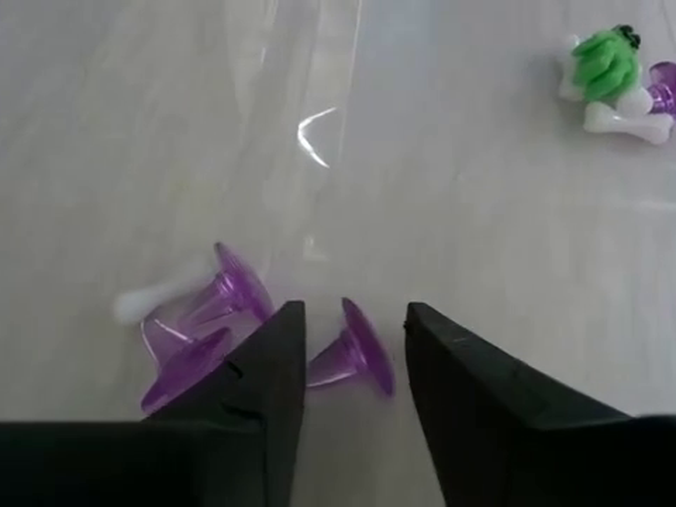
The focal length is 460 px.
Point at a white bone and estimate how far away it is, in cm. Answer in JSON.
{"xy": [649, 127], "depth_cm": 13.6}
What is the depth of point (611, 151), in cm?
13.7
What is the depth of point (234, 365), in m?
0.073
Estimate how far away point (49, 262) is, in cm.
11.3
